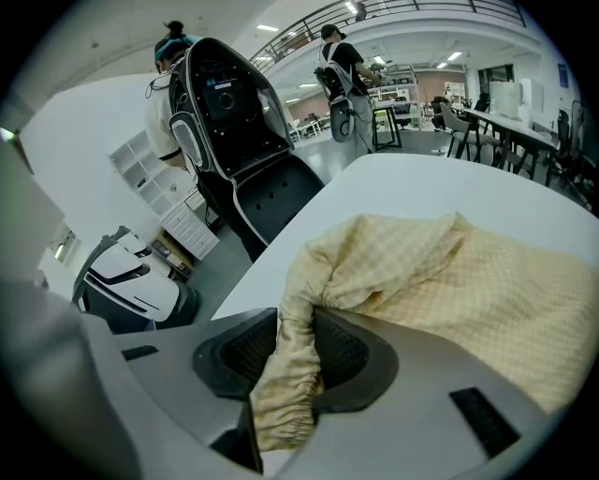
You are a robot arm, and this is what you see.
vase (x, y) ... can't see any vase
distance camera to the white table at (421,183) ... 19.5 centimetres
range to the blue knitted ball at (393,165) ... not in the image
